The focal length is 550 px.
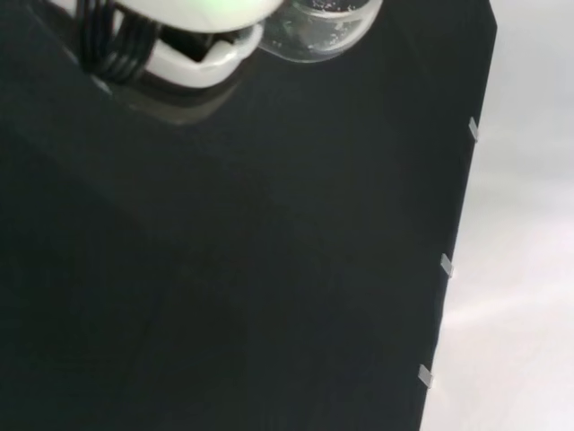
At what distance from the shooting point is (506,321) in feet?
2.48

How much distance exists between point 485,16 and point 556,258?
470mm

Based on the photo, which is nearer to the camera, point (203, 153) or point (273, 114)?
point (203, 153)

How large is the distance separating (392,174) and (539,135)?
0.32m

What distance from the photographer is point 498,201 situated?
841mm

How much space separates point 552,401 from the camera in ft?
2.24

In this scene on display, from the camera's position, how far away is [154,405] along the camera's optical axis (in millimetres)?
374

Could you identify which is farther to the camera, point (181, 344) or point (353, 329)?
point (353, 329)

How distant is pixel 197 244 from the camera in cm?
40.8

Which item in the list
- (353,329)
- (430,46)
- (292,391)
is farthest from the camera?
(430,46)

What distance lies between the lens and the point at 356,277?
0.60 metres

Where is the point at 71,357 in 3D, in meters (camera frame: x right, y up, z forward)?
(-0.128, -0.083, 0.324)

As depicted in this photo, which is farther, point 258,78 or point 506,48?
point 506,48

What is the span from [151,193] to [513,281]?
58.2 centimetres

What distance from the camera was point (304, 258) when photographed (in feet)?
1.71

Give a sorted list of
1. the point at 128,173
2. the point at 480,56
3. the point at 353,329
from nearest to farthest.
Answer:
the point at 128,173 → the point at 353,329 → the point at 480,56

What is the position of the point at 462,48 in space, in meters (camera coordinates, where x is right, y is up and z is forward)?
(0.276, 0.268, 0.883)

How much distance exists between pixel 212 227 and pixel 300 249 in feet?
0.40

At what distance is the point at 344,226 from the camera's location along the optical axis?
0.58 meters

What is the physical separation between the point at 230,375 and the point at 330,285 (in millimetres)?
162

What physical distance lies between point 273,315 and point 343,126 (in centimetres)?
22.0

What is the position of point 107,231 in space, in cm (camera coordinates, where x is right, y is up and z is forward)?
(-11.4, -0.9, 34.4)

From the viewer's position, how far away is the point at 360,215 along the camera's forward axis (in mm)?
613
